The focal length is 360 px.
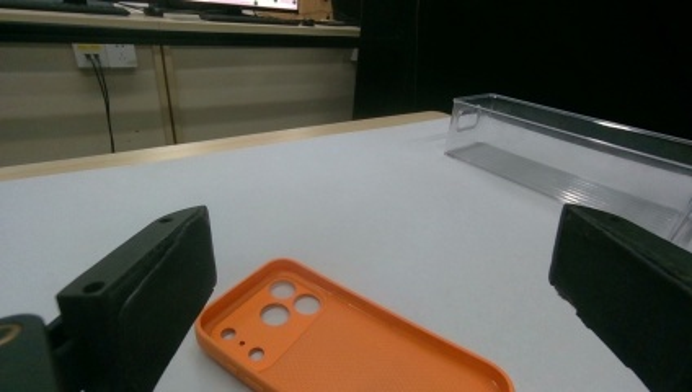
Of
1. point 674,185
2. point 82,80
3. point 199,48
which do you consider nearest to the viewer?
point 674,185

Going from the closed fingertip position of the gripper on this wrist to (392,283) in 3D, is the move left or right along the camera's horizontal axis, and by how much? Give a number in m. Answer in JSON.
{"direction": "right", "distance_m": 0.022}

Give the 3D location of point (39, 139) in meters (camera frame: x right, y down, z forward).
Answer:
(-0.990, -0.183, 1.134)

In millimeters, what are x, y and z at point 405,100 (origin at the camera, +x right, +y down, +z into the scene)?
(255, -414, 1528)

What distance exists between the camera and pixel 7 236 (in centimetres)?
25.0

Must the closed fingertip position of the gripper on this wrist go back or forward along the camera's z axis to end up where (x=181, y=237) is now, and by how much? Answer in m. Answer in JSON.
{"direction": "back", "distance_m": 0.038}

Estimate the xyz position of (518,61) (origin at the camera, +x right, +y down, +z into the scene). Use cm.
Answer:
(51.8, -40.8, 106.3)

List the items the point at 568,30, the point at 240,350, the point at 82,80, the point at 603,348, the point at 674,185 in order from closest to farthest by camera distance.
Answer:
the point at 240,350, the point at 603,348, the point at 674,185, the point at 568,30, the point at 82,80

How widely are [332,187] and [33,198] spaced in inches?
10.10

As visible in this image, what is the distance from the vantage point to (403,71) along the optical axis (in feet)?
4.823

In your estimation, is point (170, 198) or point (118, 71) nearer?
point (170, 198)

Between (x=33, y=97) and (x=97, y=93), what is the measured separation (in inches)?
6.47

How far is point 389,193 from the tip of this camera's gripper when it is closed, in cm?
25.1

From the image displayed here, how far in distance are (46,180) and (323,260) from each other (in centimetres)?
27.0

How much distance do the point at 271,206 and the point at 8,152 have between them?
1.272m

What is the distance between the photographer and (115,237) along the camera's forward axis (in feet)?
0.852

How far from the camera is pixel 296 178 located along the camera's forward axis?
372mm

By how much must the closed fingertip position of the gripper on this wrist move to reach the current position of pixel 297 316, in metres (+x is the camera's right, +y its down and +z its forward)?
(-0.038, 0.062, 0.093)

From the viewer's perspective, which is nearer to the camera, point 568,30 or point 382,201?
point 382,201

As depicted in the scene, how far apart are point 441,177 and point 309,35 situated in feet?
4.318

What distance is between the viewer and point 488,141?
422 millimetres

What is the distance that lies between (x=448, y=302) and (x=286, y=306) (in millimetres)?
105

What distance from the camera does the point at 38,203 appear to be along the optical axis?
0.946ft

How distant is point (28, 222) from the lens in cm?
26.5

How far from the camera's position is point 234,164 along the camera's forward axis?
38.9 centimetres

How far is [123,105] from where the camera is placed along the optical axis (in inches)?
49.28

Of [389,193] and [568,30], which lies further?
[568,30]
